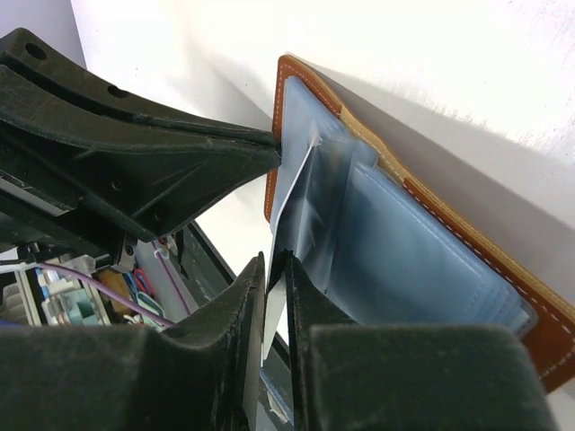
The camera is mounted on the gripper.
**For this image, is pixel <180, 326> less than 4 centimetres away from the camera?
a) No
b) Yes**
a

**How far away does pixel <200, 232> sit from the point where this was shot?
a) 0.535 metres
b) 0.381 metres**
b

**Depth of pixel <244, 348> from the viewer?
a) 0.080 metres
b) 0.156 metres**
a

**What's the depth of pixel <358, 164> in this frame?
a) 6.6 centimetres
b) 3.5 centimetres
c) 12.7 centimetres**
c

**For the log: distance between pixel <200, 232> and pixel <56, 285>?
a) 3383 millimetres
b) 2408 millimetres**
b

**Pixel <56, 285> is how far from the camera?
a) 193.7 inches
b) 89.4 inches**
b

